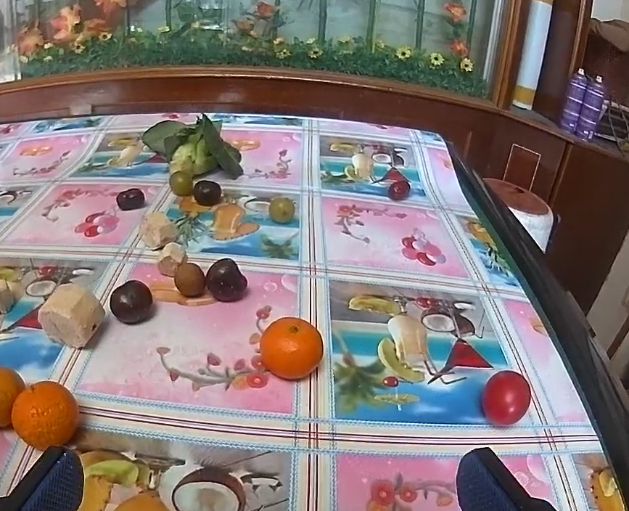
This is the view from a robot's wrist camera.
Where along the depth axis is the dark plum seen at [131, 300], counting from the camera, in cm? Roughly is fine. Roughly 26 cm from the viewpoint.
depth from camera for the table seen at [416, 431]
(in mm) 223 mm from the camera.
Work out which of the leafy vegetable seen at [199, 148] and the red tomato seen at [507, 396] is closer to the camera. The red tomato.
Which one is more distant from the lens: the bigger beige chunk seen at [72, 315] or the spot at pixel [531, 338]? I'd go with the spot at pixel [531, 338].
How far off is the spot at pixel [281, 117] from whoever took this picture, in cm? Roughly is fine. The spot at pixel [281, 117] sits about 60 cm away.
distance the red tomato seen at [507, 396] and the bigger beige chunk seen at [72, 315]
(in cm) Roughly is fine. Estimated: 25 cm.
